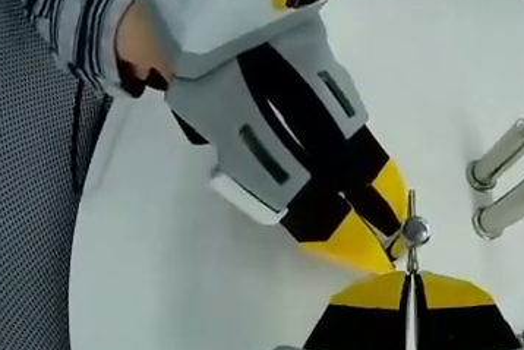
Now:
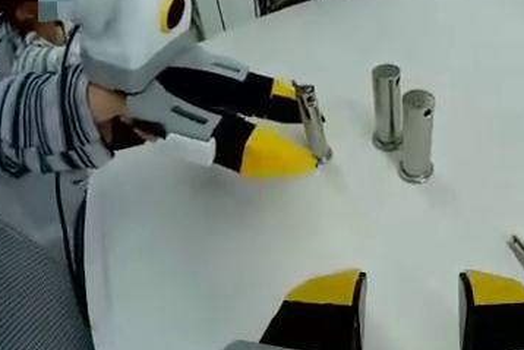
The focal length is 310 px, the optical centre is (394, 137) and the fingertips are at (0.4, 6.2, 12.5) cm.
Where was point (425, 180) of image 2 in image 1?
[489, 239]
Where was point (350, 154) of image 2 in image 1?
[436, 168]
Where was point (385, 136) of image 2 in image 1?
[482, 175]
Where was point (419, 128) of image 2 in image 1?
[523, 206]
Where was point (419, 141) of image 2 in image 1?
[513, 212]
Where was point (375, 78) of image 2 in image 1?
[513, 131]
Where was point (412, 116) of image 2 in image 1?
out of view
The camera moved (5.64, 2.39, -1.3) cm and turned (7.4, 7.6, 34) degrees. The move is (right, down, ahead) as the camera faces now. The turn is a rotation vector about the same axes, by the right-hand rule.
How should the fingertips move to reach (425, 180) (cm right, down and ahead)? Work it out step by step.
In image 1: (489, 239)
Lens distortion: too large to triangulate
Depth by eye ≈ 21.8 cm
Right of the camera = (x − centre x) × depth / focal length = (425 − 394) × 21.8 / 310 = 2.2 cm
Down from the camera = (y − centre y) × depth / focal length = (180 − 137) × 21.8 / 310 = 3.0 cm
From the fingertips = (right, down, depth) − fingertips = (2.2, 3.0, 21.8) − (0.4, 6.2, 12.5) = (1.8, -3.2, 9.3) cm
Between the fingers? no
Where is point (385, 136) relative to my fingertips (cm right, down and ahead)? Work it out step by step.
In image 1: (482, 175)
Lens distortion: small
Without the rotation = (482, 175) rotated by (-7.4, -7.6, -34) degrees = (459, 169)
Shift in x = 459 − 385 = 74 px
Pixels from centre = 459 − 394 = 65 px
Depth = (focal length × move right − pixels from centre × move ahead) / shift = (310 × 5.64 − 65 × (-1.3)) / 74 = (1748.4 − (-84.5)) / 74 = 1832.9 / 74 = 24.8 cm
Right of the camera = (x − centre x) × depth / focal length = (385 − 394) × 24.8 / 310 = -0.7 cm
Down from the camera = (y − centre y) × depth / focal length = (136 − 137) × 24.8 / 310 = -0.1 cm
From the fingertips = (right, down, depth) − fingertips = (-0.7, -0.1, 24.8) − (0.4, 6.2, 12.5) = (-1.1, -6.3, 12.3) cm
Between the fingers? no
